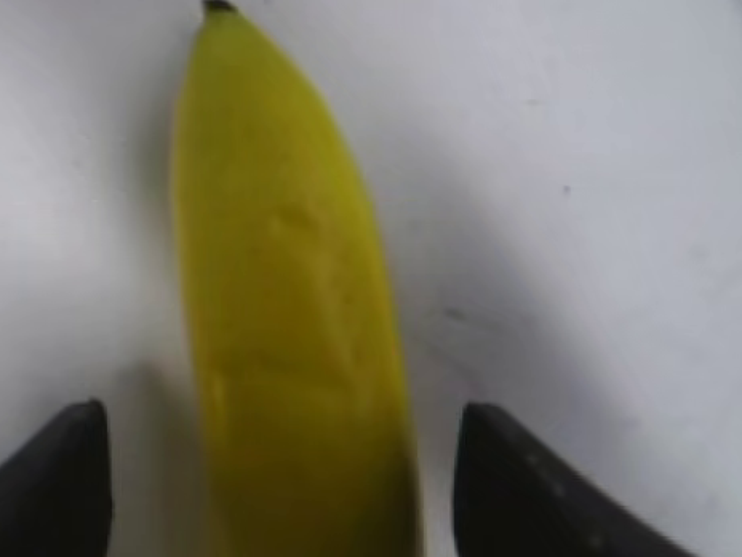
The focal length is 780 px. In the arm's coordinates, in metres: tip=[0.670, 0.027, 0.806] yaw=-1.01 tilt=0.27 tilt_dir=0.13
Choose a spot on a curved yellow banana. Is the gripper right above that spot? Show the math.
Curved yellow banana: at (296, 359)
Where the gripper would land: (282, 480)
Gap right in the picture ~ 0.001 m
Gap up in the picture ~ 0.022 m
Picture right, in the arm's axes = (cos(yaw), sin(yaw)) = (cos(-1.01), sin(-1.01)) = (0.532, -0.847)
Picture up, in the arm's axes = (-sin(yaw), cos(yaw)) = (0.847, 0.532)
Move = gap right * picture right + gap up * picture up = 0.001 * (0.532, -0.847) + 0.022 * (0.847, 0.532) = (0.019, 0.011) m
Goal = tip + move = (0.670, 0.027) + (0.019, 0.011) = (0.689, 0.038) m
Length of the move = sqrt(0.019**2 + 0.011**2) = 0.022 m
Lined up (within 0.02 m)? 0.022 >= 0.02, so no
